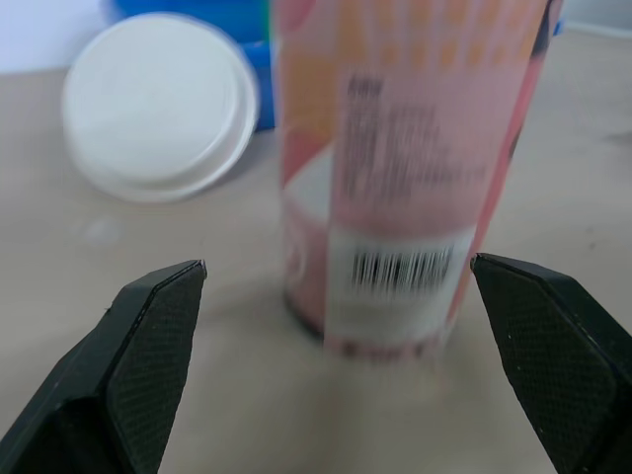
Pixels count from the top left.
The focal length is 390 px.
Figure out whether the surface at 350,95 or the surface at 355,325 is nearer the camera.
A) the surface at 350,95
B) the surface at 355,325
A) the surface at 350,95
